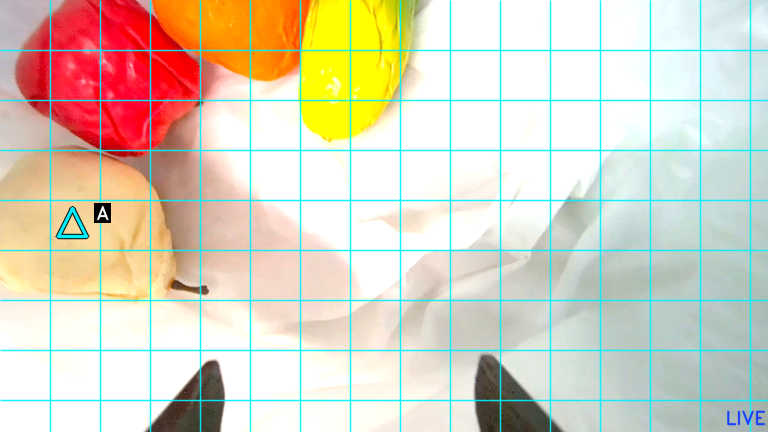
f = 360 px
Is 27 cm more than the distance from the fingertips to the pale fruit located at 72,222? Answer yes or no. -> yes
